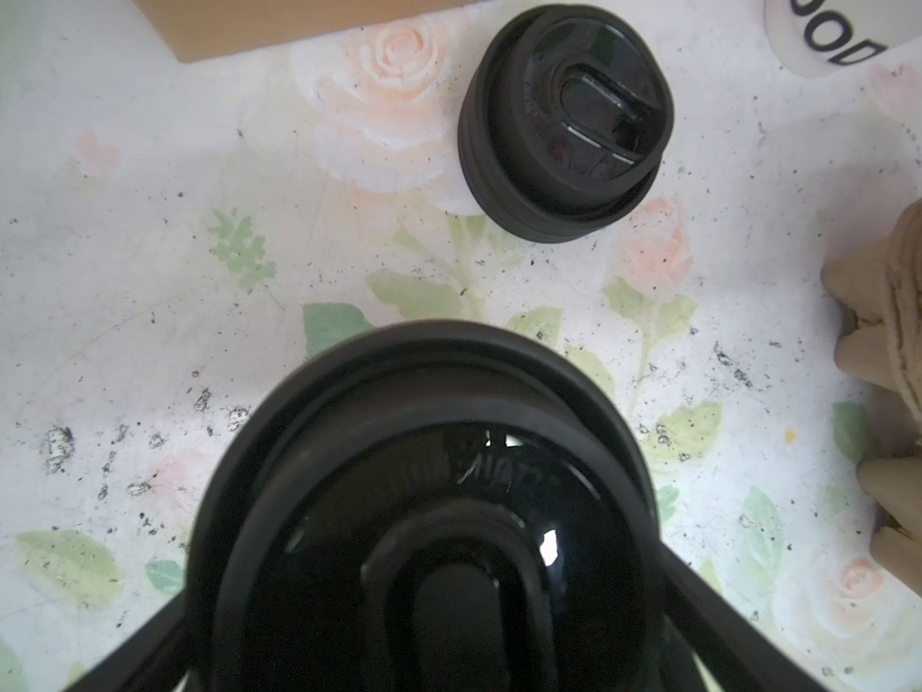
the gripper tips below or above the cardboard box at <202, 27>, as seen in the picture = below
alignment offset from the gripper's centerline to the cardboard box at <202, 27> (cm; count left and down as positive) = (9.5, -12.0)
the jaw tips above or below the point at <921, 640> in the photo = above
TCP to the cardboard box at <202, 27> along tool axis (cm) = 12.1
